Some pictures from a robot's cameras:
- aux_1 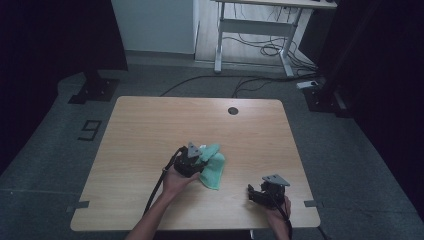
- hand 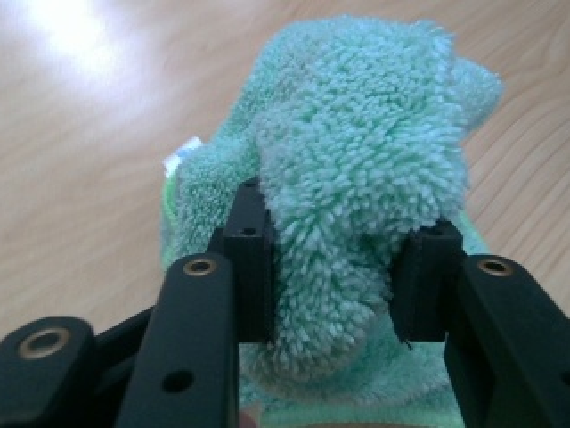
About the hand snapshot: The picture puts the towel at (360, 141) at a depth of 8.5 cm.
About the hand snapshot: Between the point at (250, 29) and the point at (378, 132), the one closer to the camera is the point at (378, 132).
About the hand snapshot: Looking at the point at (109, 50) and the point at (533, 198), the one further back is the point at (109, 50).
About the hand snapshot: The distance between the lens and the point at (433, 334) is 8.1 cm.
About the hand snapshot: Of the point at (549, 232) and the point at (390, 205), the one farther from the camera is the point at (549, 232).
